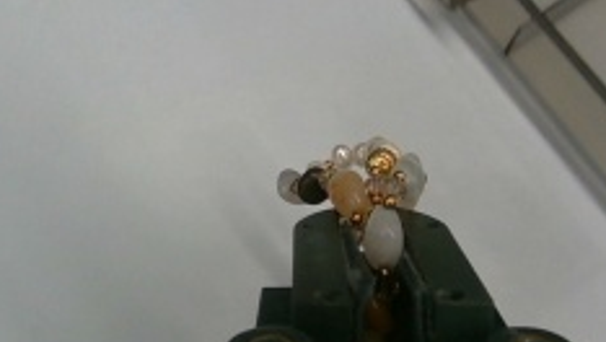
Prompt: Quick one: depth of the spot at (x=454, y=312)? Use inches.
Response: 2.9 in.

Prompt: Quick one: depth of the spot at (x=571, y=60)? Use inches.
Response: 6.4 in.

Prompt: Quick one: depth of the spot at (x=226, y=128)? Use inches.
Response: 7.7 in.

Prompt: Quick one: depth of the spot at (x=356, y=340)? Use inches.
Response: 3.0 in.

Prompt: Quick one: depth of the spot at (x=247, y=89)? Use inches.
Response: 7.8 in.

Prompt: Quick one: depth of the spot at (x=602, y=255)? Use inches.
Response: 6.9 in.

